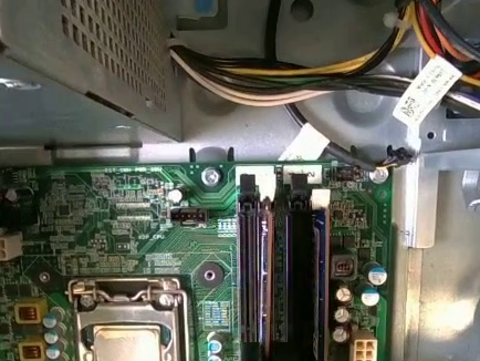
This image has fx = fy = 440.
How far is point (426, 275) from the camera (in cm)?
21.2
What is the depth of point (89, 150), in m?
0.193
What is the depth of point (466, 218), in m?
0.207
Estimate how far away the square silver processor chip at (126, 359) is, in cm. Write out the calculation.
Real span ≈ 3.0 cm
Endpoints: (95, 359), (160, 359)
Apparent span = 160 − 95 = 65 px
Distance from the camera = focal length × real span ÷ apparent span = 440 × 3.0 ÷ 65 = 20.3 cm
